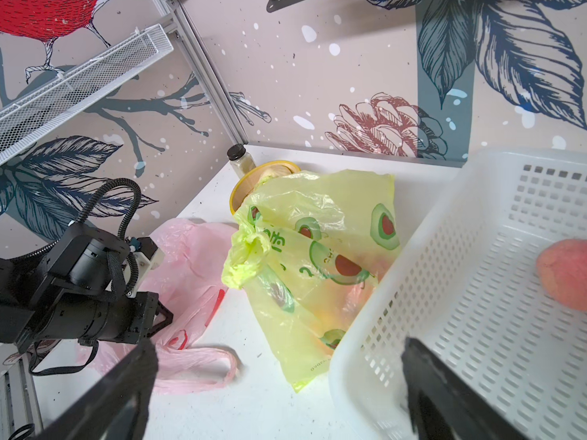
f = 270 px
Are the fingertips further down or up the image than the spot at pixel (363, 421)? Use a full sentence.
The fingertips are further up in the image.

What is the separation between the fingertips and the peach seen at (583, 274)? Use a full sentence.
The peach seen at (583, 274) lies roughly 337 mm from the fingertips.

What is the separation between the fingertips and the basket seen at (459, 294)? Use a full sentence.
The basket seen at (459, 294) lies roughly 341 mm from the fingertips.

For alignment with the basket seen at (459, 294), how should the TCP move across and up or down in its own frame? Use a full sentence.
To center the basket seen at (459, 294) on the tool axis, the gripper moves 229 mm right and 164 mm down.

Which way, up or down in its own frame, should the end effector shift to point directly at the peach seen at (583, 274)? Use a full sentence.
To aim directly at the peach seen at (583, 274), the end effector must shift, in its own frame, down.

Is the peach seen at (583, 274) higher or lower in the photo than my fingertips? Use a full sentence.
The peach seen at (583, 274) is higher in the photo.

